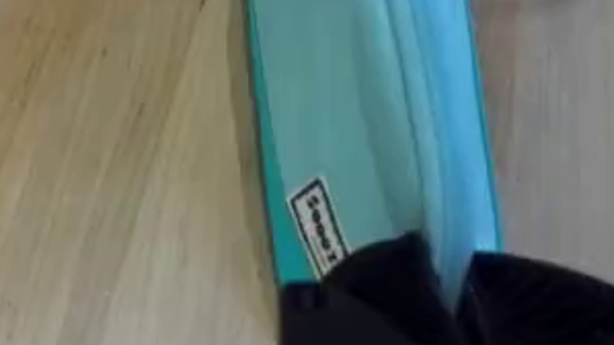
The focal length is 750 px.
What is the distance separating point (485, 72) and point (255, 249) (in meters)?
0.124

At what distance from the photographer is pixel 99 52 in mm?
309

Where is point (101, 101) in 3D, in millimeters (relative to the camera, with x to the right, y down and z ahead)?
(-83, -29, 300)

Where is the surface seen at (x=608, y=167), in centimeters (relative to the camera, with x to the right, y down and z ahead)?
(11.9, -0.2, 30.3)

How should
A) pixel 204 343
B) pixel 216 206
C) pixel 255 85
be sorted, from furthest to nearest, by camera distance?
1. pixel 255 85
2. pixel 216 206
3. pixel 204 343

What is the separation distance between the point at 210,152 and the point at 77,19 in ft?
0.282

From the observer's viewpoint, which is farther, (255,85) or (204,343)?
(255,85)

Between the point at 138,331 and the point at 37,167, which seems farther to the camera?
the point at 37,167

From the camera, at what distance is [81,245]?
0.898 feet

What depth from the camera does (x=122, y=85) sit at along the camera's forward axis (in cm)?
30.4

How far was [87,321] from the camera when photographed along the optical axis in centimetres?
26.2

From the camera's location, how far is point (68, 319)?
0.859 ft

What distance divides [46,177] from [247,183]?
7.8 centimetres

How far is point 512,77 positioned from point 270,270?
0.432 ft

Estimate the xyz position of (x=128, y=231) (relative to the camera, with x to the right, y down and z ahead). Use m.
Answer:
(-0.067, 0.022, 0.277)

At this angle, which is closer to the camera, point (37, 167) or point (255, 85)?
point (37, 167)

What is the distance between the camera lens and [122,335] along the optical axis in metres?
0.261

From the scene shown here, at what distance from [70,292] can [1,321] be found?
2.6 cm

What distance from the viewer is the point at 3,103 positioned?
0.972ft

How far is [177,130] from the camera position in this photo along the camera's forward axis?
0.973 ft

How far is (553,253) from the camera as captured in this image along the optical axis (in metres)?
0.286

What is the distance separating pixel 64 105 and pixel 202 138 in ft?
0.189

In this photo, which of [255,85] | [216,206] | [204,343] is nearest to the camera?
[204,343]
